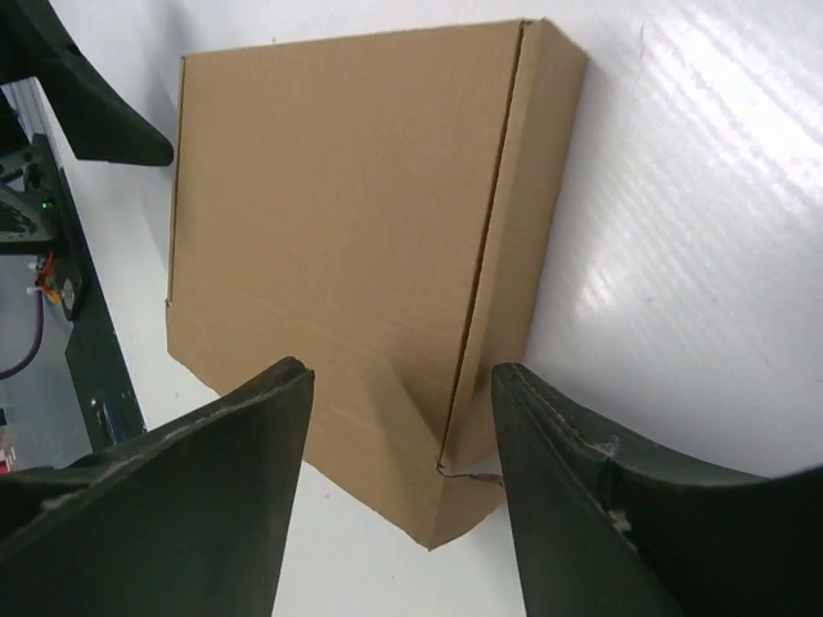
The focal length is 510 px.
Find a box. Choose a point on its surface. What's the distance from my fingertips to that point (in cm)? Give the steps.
Where the fingertips would meet: pixel (402, 371), depth ≈ 14.9 cm
Box: pixel (367, 187), depth ≈ 16.8 cm
Ahead = object depth - fingertip depth = 16.8 - 14.9 = 1.9 cm
Right of the fingertips ≈ -1.2 cm
Down from the fingertips ≈ -5.9 cm
Straight-line distance = sqrt(ahead^2 + right^2 + down^2) = sqrt(1.9^2 + (-1.2)^2 + (-5.9)^2) = 6.3 cm
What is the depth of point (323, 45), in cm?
17.7
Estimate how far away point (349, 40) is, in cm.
16.8
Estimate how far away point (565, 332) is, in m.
0.165
